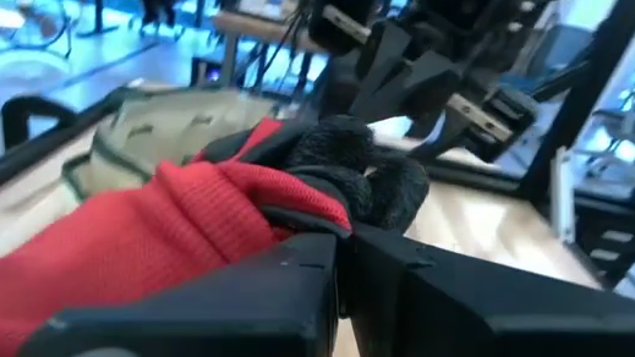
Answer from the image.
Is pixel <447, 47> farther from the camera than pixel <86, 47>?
nope
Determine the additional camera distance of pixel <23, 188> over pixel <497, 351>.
about 38.1 cm
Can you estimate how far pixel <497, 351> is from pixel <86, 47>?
about 442.1 cm
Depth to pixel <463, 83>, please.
about 28.2 cm
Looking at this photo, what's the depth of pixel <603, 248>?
about 71.7 cm
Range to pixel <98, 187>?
about 28.1 cm
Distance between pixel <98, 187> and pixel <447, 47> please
about 26.9 cm
